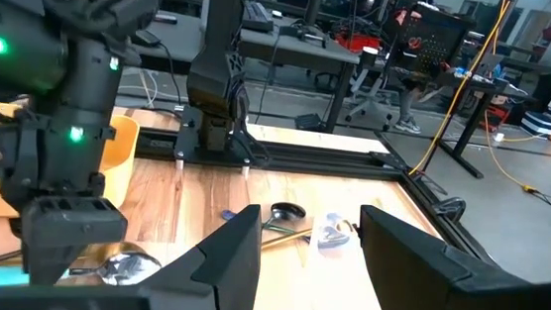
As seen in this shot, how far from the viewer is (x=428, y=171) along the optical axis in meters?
2.67

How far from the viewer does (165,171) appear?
50.1 centimetres

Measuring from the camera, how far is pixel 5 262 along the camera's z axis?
1.039 feet

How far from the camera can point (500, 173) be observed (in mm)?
2957

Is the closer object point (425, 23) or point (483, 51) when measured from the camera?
point (425, 23)

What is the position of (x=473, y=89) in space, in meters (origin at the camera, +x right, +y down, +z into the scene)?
(1.497, -0.496, 2.388)

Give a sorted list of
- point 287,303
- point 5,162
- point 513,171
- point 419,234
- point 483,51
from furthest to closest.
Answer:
point 513,171, point 483,51, point 287,303, point 5,162, point 419,234

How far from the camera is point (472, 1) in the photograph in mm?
3376

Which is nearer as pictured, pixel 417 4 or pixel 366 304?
pixel 366 304

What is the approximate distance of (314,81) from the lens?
11.562 ft

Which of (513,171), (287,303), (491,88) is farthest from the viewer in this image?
(513,171)

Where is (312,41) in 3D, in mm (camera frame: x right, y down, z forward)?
(110, -336, 951)

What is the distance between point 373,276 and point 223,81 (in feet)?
1.35

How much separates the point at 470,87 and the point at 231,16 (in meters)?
2.45

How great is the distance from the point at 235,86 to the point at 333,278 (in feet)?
0.99

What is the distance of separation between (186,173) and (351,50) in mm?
2085

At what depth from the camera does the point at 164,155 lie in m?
0.52

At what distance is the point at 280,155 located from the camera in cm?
59.7

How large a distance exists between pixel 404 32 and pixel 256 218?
85.04 inches

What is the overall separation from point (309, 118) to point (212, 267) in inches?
112.54

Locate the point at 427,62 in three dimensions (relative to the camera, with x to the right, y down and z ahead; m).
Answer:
(1.005, -0.609, 2.099)

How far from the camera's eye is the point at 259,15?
0.98 meters

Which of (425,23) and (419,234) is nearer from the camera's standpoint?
(419,234)
